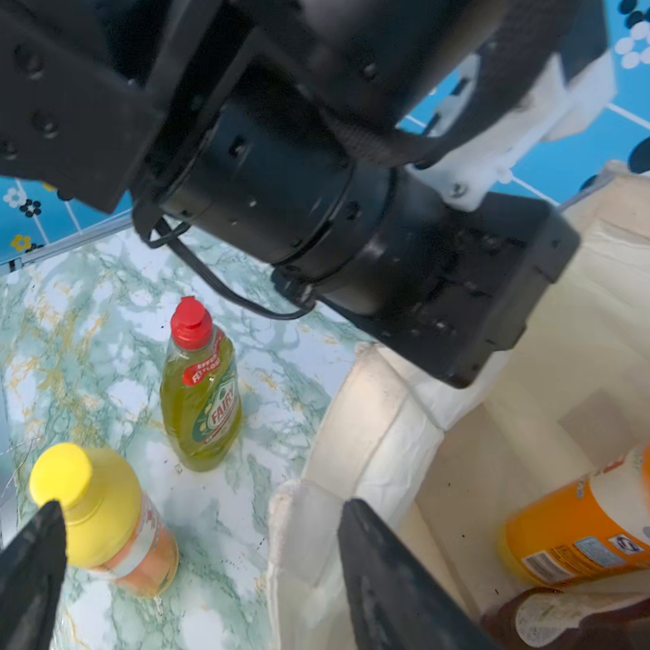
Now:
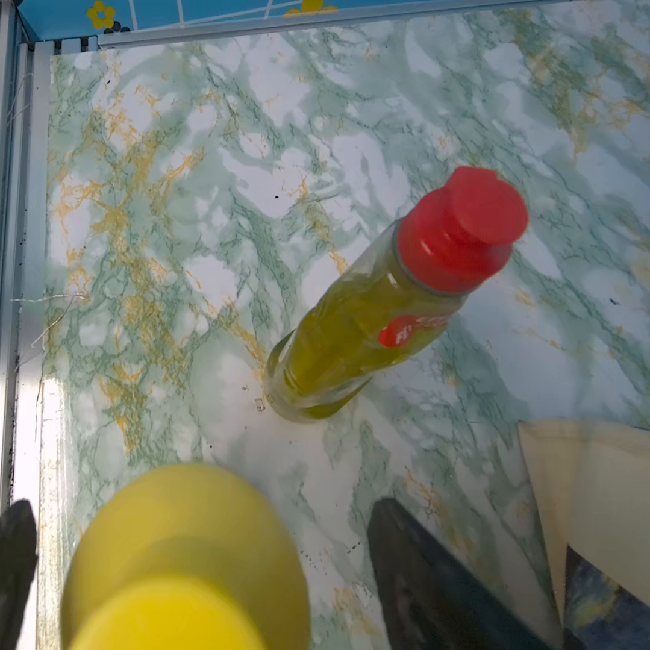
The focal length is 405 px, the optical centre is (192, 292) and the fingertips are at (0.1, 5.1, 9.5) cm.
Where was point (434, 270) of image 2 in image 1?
[187, 341]
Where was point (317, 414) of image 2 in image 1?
[209, 457]
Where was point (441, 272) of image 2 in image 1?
[190, 341]
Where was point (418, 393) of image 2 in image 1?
[279, 423]
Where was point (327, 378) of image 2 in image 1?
[185, 422]
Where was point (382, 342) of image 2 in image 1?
[186, 384]
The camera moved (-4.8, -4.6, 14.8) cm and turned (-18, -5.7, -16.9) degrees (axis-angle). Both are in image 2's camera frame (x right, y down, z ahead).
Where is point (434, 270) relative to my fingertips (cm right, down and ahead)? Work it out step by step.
Match in image 1: (187, 341)
Lens distortion: small
Without the rotation = (187, 341) rotated by (18, 5.7, 16.9) degrees = (232, 217)
Parallax in x = 232 − 434 = -202 px
Pixels from centre = 232 − 192 = 40 px
Depth = (focal length × move right − pixels from centre × move ahead) ÷ parallax = (405 × (-4.8) − 40 × 14.8) ÷ (-202) = (-1944 − 592) ÷ (-202) = -2536 ÷ (-202) = 12.6 cm
Right of the camera = (x − centre x) × depth ÷ focal length = (434 − 192) × 12.6 ÷ 405 = 7.5 cm
Down from the camera = (y − centre y) × depth ÷ focal length = (270 − 292) × 12.6 ÷ 405 = -0.7 cm
Offset = (right, down, depth) − fingertips = (7.5, -0.7, 12.6) − (0.1, 5.1, 9.5) = (7.4, -5.8, 3.1) cm
Between the fingers? no
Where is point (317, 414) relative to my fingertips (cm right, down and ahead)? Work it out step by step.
Match in image 1: (209, 457)
Lens distortion: small
Without the rotation = (209, 457) rotated by (18, 5.7, 16.9) degrees = (219, 327)
Parallax in x = 219 − 317 = -98 px
Pixels from centre = 219 − 192 = 27 px
Depth = (focal length × move right − pixels from centre × move ahead) ÷ parallax = (405 × (-4.8) − 27 × 14.8) ÷ (-98) = (-1944 − 399.6) ÷ (-98) = -2343.6 ÷ (-98) = 23.9 cm
Right of the camera ≈ 7.4 cm
Down from the camera ≈ 6.7 cm
Offset = (right, down, depth) − fingertips = (7.4, 6.7, 23.9) − (0.1, 5.1, 9.5) = (7.3, 1.6, 14.4) cm
Between the fingers? no
